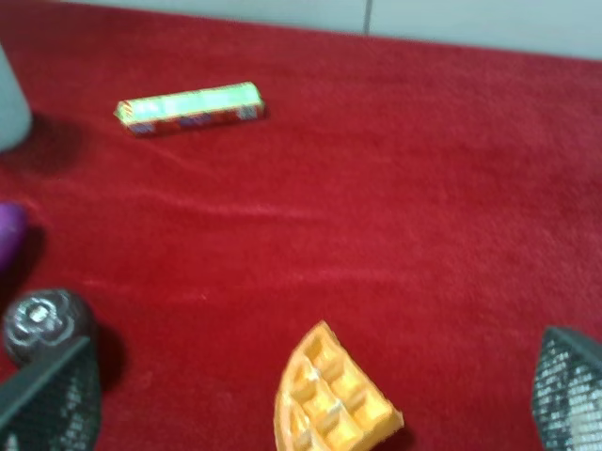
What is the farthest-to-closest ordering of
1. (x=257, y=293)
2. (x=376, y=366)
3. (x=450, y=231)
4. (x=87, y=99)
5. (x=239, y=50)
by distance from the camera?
(x=239, y=50) > (x=87, y=99) > (x=450, y=231) > (x=257, y=293) > (x=376, y=366)

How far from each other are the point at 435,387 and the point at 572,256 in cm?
17.0

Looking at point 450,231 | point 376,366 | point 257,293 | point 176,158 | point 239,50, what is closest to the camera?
point 376,366

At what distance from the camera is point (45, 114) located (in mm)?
547

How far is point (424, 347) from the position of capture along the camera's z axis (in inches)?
16.79

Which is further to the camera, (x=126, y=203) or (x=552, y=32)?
(x=552, y=32)

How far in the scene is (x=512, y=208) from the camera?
503 mm

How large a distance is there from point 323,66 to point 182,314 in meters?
0.310

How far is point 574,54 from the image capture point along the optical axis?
2.077 feet

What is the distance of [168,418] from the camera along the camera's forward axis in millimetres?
393

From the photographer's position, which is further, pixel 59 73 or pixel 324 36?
pixel 324 36

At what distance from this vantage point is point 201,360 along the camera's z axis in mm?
416

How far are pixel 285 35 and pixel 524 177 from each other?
29.5cm

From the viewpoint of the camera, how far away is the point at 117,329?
427 millimetres

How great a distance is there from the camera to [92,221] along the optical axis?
48.0 centimetres

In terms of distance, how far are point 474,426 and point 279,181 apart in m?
0.252

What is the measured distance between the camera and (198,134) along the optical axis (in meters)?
0.540

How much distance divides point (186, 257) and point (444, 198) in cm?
22.9

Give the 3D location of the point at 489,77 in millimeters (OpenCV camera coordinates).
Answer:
(194, -155, 600)

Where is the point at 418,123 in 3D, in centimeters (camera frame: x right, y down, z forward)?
(11.2, -10.0, 55.9)

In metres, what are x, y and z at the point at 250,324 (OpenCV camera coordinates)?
(-0.040, 0.075, 0.432)

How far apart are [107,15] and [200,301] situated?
0.377m

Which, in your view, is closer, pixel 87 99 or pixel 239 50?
pixel 87 99
